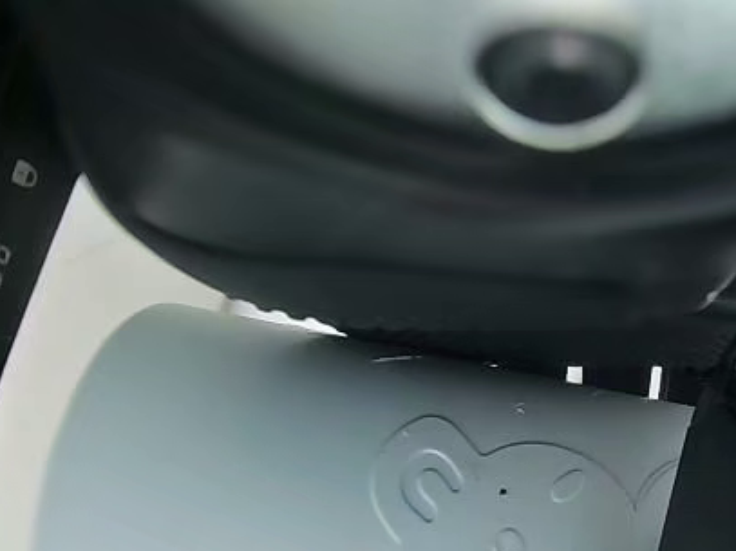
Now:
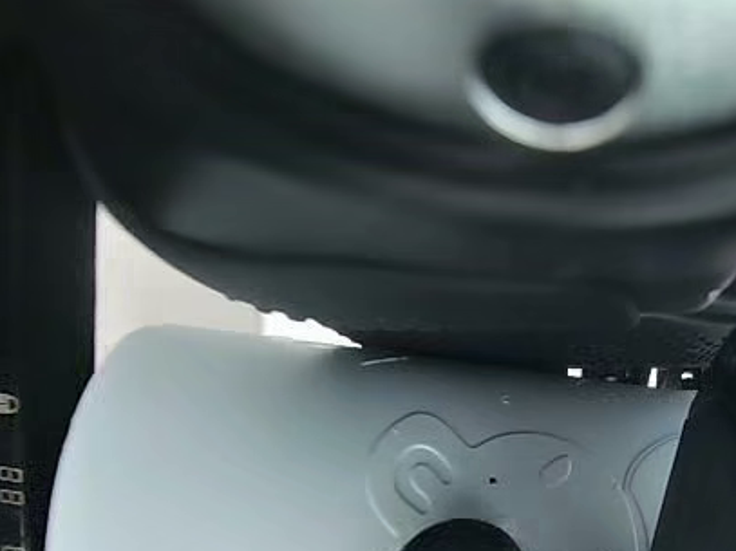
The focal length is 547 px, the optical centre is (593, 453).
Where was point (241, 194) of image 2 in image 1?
on the gripper
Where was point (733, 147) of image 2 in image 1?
on the gripper
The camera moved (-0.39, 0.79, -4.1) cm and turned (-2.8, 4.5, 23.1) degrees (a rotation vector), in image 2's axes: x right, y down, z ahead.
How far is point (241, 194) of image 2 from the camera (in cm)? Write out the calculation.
Match in image 1: it moves with the camera, so can't triangulate
Depth by eye ≈ 4.8 cm
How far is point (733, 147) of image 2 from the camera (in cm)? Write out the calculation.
Match in image 1: it moves with the camera, so can't triangulate
Depth by eye ≈ 4.5 cm
